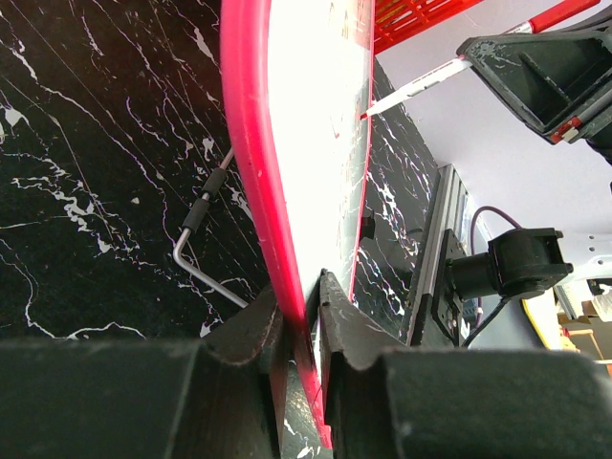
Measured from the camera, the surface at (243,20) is 2.3 inches away.
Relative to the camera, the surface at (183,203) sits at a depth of 10.2 inches.
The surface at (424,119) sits 28.8 inches from the camera.
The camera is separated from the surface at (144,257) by 9.0 inches.
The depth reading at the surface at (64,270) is 7.6 inches.
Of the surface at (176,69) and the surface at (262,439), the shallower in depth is the surface at (262,439).
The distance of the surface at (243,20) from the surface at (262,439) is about 3.0 inches.
